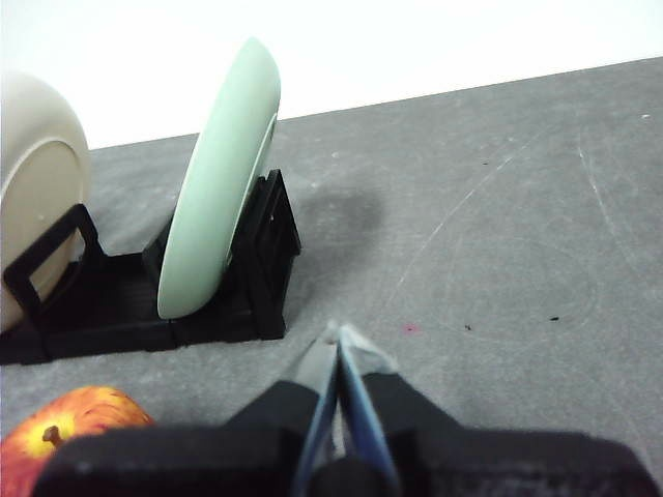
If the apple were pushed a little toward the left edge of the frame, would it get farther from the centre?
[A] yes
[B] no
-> A
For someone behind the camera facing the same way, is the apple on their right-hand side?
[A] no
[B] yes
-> A
